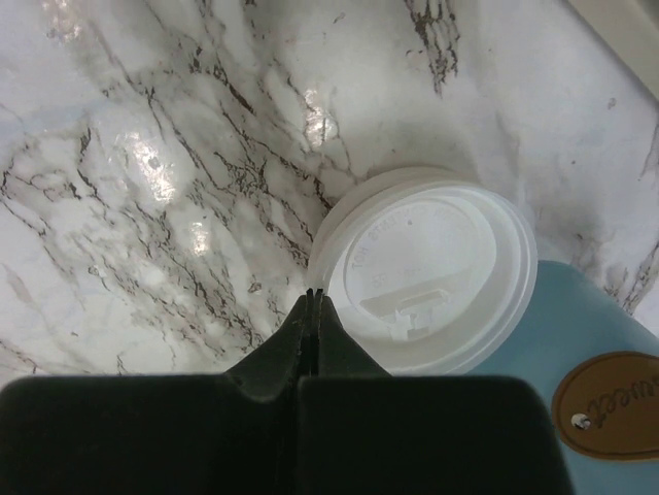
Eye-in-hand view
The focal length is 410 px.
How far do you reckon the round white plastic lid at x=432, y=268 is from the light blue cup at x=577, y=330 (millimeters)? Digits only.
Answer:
73
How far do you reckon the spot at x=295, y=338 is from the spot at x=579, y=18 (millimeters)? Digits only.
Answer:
162
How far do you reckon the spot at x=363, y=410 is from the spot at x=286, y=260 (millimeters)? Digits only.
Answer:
159
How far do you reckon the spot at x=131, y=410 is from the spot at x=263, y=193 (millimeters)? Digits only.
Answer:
143
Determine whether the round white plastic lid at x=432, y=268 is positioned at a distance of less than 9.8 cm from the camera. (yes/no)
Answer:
no
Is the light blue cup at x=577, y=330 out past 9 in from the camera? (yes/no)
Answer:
no
